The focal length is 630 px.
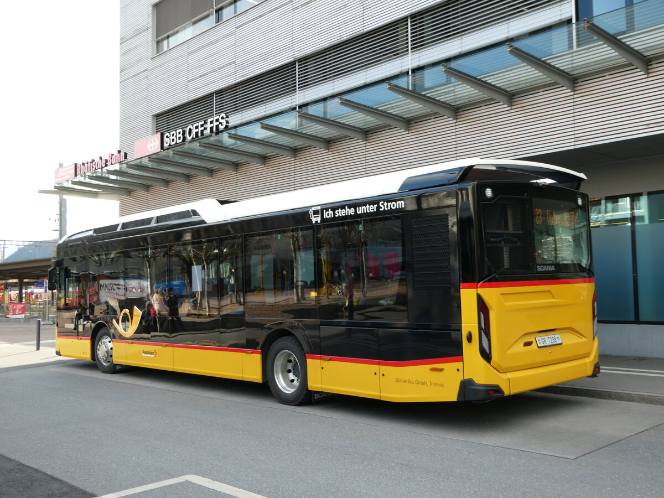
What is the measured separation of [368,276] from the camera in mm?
7711

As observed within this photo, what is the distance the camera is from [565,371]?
24.1 ft

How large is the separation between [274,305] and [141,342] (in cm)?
392

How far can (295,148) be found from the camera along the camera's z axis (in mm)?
17328

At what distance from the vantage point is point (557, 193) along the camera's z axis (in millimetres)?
7523

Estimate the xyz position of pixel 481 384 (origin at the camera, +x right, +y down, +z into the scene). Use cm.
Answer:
(157, 142, 659)

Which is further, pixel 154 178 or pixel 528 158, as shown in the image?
pixel 154 178

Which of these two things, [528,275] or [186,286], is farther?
[186,286]

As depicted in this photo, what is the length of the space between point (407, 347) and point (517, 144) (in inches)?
263

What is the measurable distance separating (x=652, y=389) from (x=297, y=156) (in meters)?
11.3

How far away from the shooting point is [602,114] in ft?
36.3

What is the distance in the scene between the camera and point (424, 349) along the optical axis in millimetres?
7055

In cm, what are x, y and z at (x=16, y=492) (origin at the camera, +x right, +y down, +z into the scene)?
(-260, 200, 518)

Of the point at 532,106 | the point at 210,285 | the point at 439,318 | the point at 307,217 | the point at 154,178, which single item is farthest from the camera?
the point at 154,178

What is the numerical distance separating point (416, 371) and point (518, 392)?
3.69ft

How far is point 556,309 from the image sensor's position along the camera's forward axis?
7.32 meters

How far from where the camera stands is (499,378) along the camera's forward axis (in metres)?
6.66

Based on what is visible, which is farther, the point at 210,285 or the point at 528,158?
the point at 528,158

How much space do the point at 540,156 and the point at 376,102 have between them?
371cm

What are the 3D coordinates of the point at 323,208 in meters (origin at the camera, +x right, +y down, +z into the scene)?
(-0.11, -0.54, 8.39)

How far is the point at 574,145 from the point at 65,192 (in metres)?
19.1

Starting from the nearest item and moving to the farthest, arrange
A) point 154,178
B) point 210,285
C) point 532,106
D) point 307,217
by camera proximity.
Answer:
point 307,217
point 210,285
point 532,106
point 154,178

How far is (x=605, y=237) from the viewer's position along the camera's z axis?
496 inches
